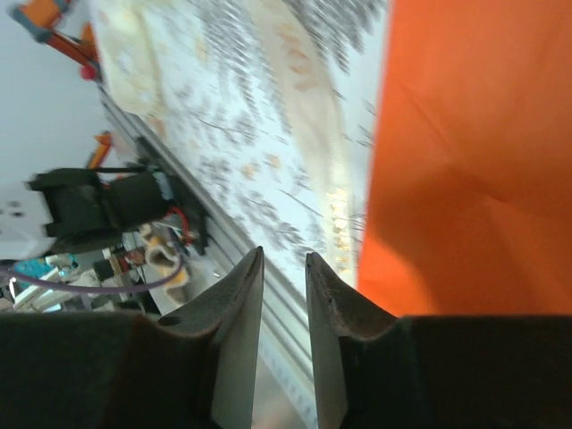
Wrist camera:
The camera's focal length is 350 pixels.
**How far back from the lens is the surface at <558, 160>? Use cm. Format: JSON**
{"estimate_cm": 9.9}

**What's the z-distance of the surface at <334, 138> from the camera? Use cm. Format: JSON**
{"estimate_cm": 17.3}

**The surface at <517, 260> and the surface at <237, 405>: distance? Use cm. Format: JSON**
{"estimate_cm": 9.9}

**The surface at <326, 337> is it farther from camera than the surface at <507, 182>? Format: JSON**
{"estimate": false}

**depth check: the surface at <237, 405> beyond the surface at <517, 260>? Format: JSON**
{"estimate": false}

